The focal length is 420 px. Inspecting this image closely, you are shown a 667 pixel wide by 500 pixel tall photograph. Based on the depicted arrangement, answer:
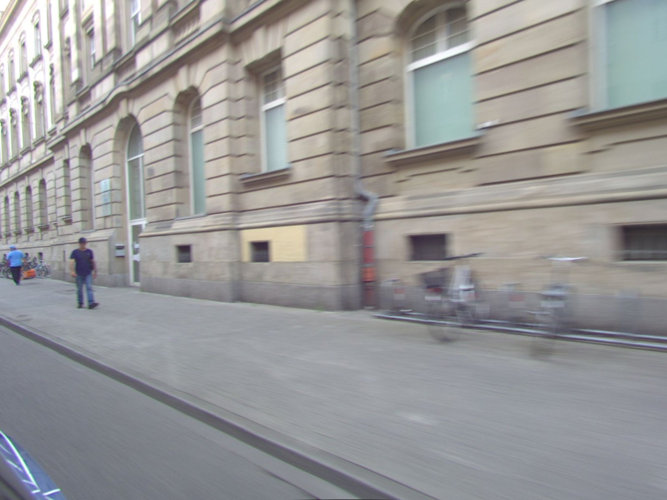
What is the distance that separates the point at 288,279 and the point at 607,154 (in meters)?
6.17

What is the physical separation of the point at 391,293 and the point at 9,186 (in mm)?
34643

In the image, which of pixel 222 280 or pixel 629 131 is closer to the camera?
pixel 629 131

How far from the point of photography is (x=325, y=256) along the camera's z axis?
8.31 meters

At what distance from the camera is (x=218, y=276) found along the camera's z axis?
34.4 feet

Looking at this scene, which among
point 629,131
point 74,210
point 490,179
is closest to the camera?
point 629,131

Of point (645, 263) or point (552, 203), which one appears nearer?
point (645, 263)

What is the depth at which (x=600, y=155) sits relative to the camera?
584 cm

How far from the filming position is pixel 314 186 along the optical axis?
8.82 m

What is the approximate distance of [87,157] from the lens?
18452 mm

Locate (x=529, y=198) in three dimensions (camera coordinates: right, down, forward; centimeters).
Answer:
(301, -76, 629)

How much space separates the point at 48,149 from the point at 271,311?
19228 mm

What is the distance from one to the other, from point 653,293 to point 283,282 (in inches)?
257

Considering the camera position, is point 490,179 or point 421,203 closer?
point 490,179

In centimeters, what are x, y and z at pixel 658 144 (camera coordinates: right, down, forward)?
(433, -137, 539)

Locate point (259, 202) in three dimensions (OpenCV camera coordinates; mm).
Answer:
(-1770, -1125, 10124)

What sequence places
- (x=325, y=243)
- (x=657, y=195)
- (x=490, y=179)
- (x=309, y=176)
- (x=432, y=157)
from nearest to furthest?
1. (x=657, y=195)
2. (x=490, y=179)
3. (x=432, y=157)
4. (x=325, y=243)
5. (x=309, y=176)

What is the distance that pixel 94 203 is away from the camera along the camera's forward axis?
18.6m

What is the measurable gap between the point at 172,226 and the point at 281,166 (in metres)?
4.13

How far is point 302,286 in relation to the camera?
8.72 m

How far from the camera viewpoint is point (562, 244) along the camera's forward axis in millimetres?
5928

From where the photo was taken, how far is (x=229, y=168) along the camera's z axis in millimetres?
10504

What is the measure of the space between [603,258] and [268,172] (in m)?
7.45
